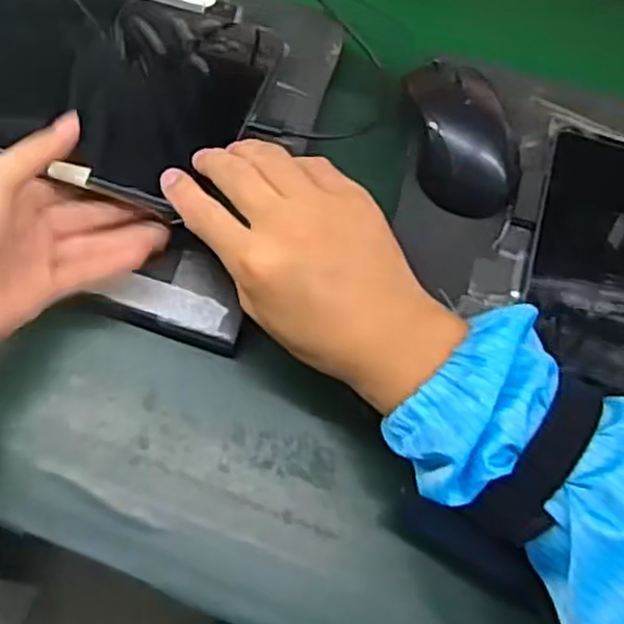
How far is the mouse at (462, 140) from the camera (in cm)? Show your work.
Endpoints: (447, 60), (470, 219)
True size ≈ 10.4 cm
Apparent size = √((470 − 447)² + (219 − 60)²) = 161 px
Focal length ≈ 750 px
Depth = focal length × true size ÷ apparent size = 750 × 10.4 ÷ 161 = 48.4 cm
